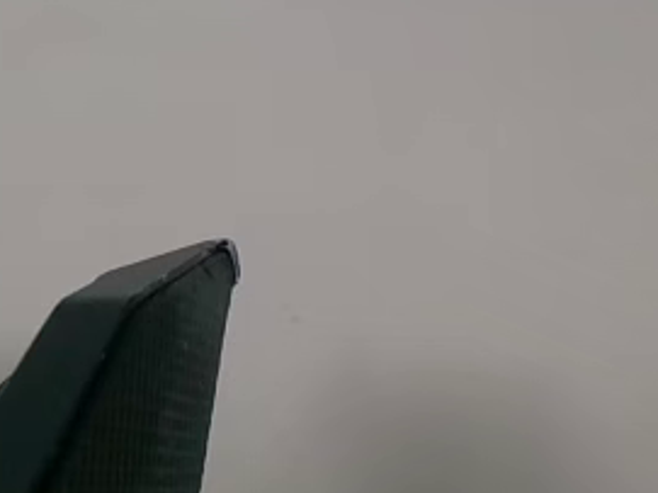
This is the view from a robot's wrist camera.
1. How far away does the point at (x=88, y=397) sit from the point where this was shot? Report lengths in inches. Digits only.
2.8
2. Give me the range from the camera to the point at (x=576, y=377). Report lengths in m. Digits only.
0.164
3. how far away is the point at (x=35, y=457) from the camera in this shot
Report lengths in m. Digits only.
0.067
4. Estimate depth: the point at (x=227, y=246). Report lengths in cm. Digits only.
10.5
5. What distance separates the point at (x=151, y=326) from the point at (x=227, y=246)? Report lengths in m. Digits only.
0.024
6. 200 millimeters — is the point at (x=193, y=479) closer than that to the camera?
yep
